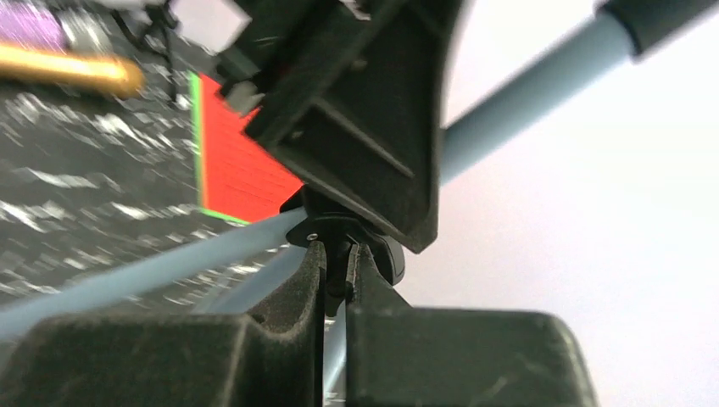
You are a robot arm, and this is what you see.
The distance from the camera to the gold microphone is 436mm.
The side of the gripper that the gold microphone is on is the left.
